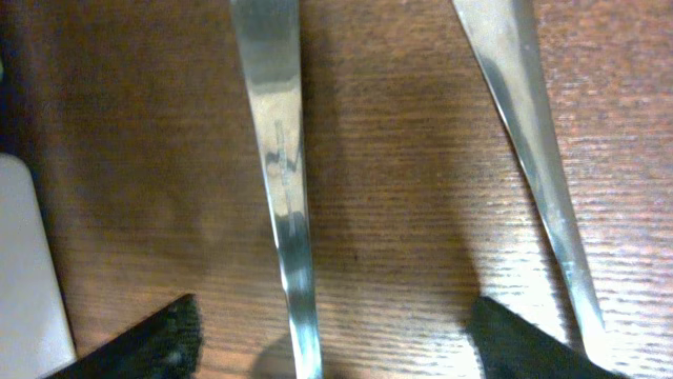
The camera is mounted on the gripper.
gripper lateral delta to the metal utensil @ (265,17): Left by 1.9 centimetres
the metal utensil @ (265,17) camera distance: 9.3 centimetres
vertical error from the gripper's centerline to the metal utensil @ (265,17), wrist view: Up by 7.5 centimetres
